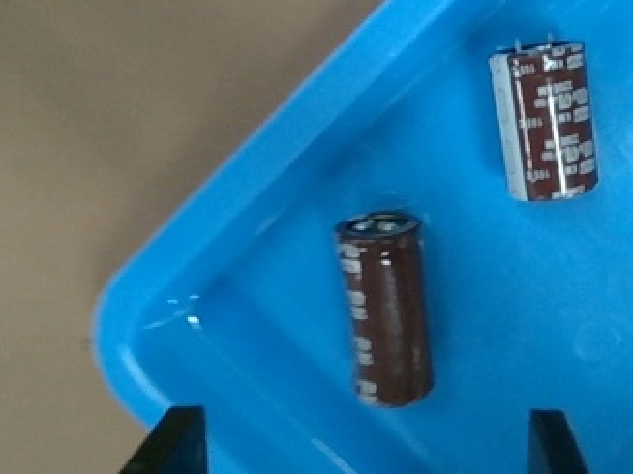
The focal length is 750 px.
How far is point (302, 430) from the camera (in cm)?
28.7
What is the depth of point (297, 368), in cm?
28.4
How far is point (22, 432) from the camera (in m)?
0.305
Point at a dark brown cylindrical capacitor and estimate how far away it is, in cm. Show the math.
Location: (378, 242)
Edge pixels: (376, 213), (393, 405)
Size in pixels = √((393 - 376)² + (405 - 213)²) = 193 px
Actual size ≈ 6.5 cm
Depth = focal length · actual size / size in pixels = 750 · 6.5 / 193 = 25.3 cm
